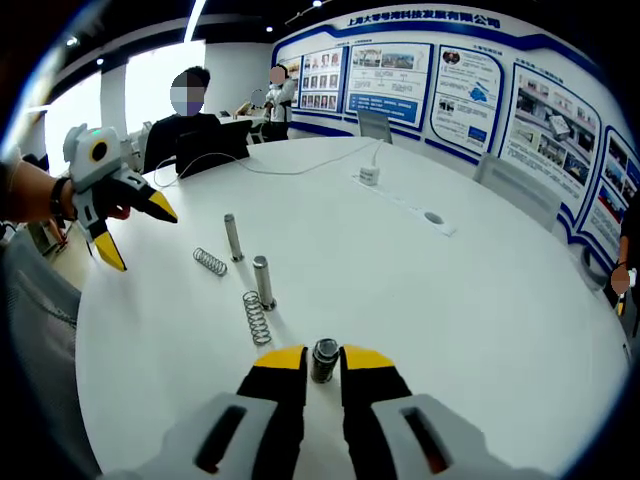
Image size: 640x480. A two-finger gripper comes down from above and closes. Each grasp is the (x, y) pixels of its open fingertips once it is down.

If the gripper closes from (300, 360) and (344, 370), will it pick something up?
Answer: Yes

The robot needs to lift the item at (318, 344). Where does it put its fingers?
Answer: [[296, 358], [349, 371]]

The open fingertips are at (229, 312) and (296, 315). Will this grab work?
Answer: No

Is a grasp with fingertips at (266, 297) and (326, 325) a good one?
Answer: No

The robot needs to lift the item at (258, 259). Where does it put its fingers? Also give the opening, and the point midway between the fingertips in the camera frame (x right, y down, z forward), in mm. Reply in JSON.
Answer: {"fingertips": [[250, 309], [275, 265]], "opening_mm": 53, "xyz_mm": [-52, 33, 173]}

